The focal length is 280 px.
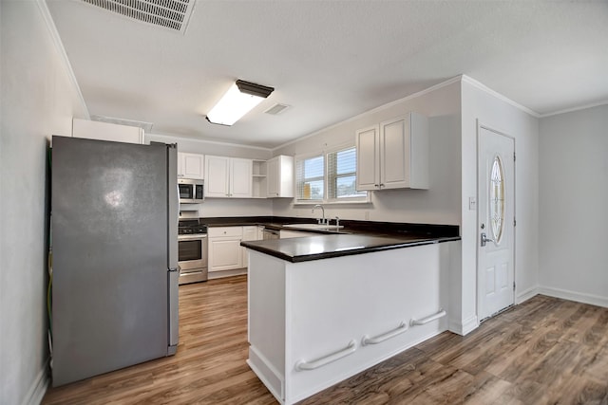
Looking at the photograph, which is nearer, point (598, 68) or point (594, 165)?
point (598, 68)

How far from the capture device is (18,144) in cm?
149

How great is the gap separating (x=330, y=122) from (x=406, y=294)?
278 cm

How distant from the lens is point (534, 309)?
3.22m

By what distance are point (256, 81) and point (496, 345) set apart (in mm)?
3263

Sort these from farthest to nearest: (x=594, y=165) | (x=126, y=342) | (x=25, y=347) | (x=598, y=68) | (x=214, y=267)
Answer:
(x=214, y=267)
(x=594, y=165)
(x=598, y=68)
(x=126, y=342)
(x=25, y=347)

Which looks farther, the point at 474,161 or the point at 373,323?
the point at 474,161

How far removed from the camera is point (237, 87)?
2.80 meters

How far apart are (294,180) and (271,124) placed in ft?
4.36

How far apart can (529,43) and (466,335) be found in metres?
2.50

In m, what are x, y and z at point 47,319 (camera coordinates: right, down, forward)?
(-1.82, 0.83, 1.98)

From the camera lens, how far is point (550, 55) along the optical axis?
2.28 meters

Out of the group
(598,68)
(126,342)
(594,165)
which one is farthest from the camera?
(594,165)

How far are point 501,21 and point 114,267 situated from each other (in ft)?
10.5

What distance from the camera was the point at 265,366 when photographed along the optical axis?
6.28ft

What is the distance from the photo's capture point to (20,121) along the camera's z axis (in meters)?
1.52

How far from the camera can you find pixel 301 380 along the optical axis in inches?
69.3

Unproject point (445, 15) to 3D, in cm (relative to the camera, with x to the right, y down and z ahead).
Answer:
(92, -122, 182)

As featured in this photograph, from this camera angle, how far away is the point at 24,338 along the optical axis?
5.20ft

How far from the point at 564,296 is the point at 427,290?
98.3 inches

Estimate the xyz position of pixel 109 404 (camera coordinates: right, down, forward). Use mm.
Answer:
(-1190, 1240, 1707)

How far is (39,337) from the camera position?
1826 mm

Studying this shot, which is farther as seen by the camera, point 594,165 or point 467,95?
point 594,165
